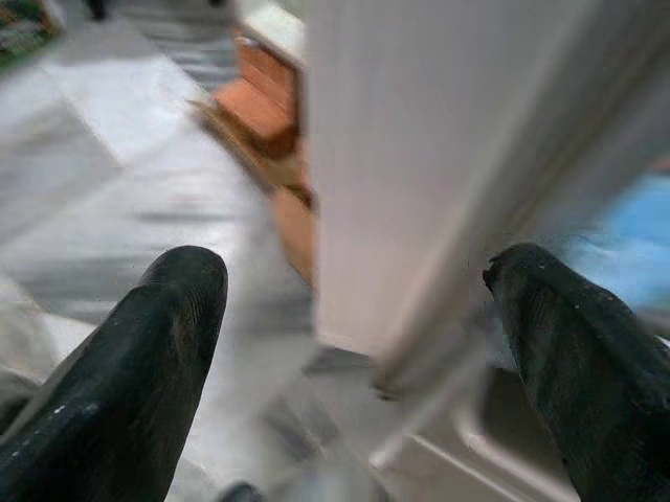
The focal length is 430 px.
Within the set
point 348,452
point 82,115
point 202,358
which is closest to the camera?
point 202,358

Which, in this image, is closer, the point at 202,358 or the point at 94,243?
the point at 202,358

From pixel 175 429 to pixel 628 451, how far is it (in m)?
0.071

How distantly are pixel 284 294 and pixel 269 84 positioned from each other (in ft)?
1.583

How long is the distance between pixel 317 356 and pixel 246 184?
0.414 meters

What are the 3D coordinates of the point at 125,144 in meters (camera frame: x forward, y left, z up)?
(1.005, 0.491, 0.237)

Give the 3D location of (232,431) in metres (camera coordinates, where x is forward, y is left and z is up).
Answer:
(0.756, 0.179, -0.331)

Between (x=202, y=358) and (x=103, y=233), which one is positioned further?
(x=103, y=233)

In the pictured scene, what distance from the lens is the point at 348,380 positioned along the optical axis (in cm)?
80.5

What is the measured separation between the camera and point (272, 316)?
85.4 centimetres

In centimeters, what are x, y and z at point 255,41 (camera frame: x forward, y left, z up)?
(93.3, 17.0, 44.6)

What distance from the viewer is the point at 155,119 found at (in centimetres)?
104.1

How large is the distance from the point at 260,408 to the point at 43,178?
0.706 meters

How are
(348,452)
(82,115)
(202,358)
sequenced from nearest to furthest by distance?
(202,358) → (348,452) → (82,115)

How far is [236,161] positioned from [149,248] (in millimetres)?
275

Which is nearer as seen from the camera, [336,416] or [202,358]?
[202,358]

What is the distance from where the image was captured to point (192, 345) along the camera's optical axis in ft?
0.258

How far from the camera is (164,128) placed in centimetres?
103.0

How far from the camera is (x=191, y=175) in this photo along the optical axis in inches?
38.31

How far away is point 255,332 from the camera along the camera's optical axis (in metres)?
0.841

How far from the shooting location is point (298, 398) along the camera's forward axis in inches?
31.01

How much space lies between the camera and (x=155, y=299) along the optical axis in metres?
0.072

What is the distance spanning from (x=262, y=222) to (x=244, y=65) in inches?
15.62
